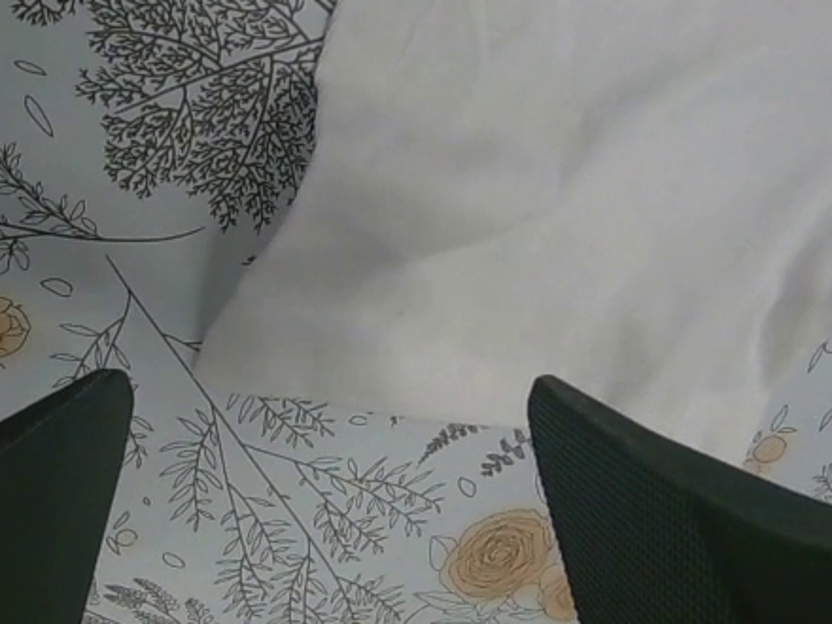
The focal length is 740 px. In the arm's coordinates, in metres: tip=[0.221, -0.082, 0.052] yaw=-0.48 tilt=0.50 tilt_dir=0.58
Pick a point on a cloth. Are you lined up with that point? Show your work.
Cloth: pixel (632, 157)
Where the gripper would land: (284, 307)
Offset right in the picture ≈ 0.089 m
Offset up in the picture ≈ 0.033 m
Picture right, in the arm's axes = (cos(yaw), sin(yaw)) = (cos(-0.48), sin(-0.48)) = (0.887, -0.462)
Picture up, in the arm's axes = (-sin(yaw), cos(yaw)) = (0.462, 0.887)
Move = offset right × picture right + offset up × picture up = 0.089 × (0.887, -0.462) + 0.033 × (0.462, 0.887) = (0.094, -0.012) m
Target = tip + move = (0.221, -0.082) + (0.094, -0.012) = (0.315, -0.094) m
Length of the move = √(0.094² + (-0.012)²) = 0.095 m
Lined up (within 0.02 m)? 0.095 ≥ 0.02, so no
